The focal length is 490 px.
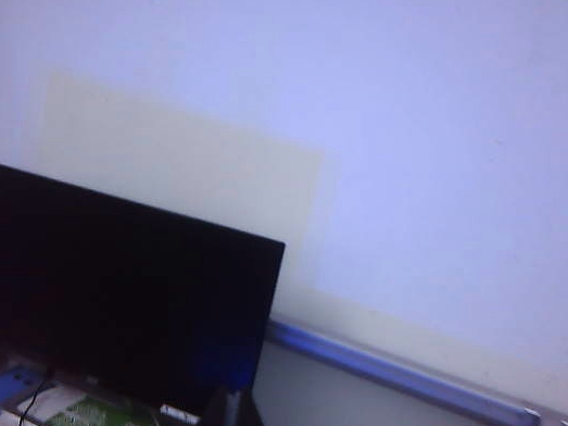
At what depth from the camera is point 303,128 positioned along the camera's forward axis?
810 mm

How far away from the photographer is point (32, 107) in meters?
0.95

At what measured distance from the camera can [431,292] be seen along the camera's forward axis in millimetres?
787

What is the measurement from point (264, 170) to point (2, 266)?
486mm

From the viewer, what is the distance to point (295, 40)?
793 millimetres

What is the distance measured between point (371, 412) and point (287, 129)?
48.5cm

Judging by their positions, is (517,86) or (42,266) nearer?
(517,86)

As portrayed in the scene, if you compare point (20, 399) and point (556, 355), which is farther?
point (20, 399)

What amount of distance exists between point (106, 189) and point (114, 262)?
0.608 ft

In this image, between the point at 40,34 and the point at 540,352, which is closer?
the point at 540,352

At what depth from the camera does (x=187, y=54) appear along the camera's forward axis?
0.85 metres

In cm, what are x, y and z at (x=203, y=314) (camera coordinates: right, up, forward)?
(-12.6, -15.9, 77.8)

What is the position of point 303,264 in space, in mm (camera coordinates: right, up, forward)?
(33, -87, 841)

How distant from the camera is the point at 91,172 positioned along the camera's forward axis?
93.5 cm

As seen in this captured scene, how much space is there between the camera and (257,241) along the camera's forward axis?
0.75 meters

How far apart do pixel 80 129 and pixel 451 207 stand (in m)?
0.68

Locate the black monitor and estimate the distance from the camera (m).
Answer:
(122, 296), 0.809 m

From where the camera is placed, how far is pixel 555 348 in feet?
2.46
